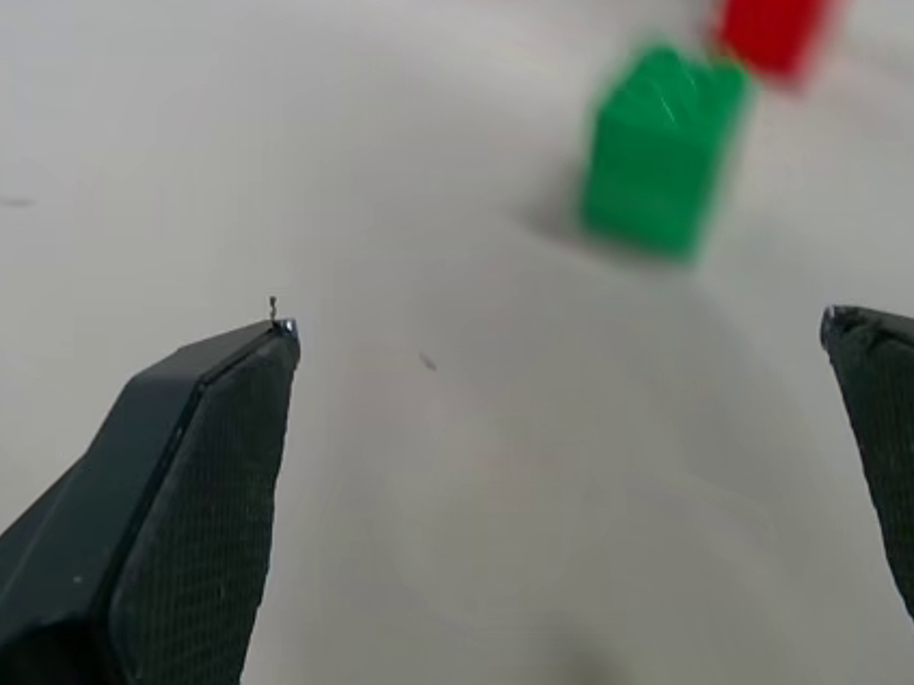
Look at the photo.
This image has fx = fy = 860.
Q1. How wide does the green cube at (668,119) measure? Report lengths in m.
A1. 0.030 m

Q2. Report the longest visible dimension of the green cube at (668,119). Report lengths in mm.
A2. 46 mm

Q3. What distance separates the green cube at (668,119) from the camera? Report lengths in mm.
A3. 194 mm

